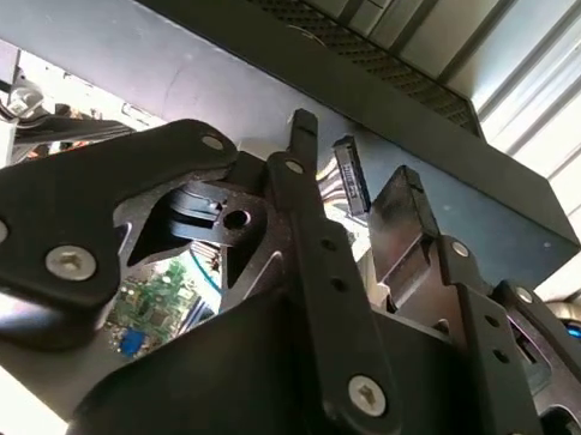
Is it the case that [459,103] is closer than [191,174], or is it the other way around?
[191,174]

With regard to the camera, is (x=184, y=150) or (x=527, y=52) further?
(x=527, y=52)

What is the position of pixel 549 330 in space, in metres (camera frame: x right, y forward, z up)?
(0.061, 0.108, -0.026)

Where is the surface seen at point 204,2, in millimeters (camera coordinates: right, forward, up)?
(-29, 162, 74)

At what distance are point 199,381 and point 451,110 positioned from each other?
0.271m

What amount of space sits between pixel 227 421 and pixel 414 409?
29 millimetres

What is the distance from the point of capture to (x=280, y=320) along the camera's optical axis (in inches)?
3.00

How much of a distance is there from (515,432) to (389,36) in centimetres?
28.2

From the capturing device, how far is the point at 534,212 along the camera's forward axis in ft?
0.583

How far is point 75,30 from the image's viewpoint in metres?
0.151

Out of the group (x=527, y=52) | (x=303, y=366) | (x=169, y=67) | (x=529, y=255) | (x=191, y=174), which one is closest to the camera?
(x=303, y=366)

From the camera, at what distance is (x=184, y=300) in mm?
478

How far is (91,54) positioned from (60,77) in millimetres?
20

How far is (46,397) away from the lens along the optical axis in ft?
0.207

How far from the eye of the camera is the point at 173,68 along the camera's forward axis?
0.154 meters

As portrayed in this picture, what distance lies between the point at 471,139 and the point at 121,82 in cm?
13.9

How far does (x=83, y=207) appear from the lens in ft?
0.252

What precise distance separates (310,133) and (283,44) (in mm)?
50

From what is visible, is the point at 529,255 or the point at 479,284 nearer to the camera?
the point at 479,284

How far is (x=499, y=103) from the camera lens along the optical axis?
0.322 metres

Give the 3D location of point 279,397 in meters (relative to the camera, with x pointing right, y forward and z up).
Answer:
(-0.001, 0.065, -0.024)

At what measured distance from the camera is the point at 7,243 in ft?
0.217

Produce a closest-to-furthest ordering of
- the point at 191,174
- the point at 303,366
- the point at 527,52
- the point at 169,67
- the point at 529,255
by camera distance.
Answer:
the point at 303,366 → the point at 191,174 → the point at 169,67 → the point at 529,255 → the point at 527,52
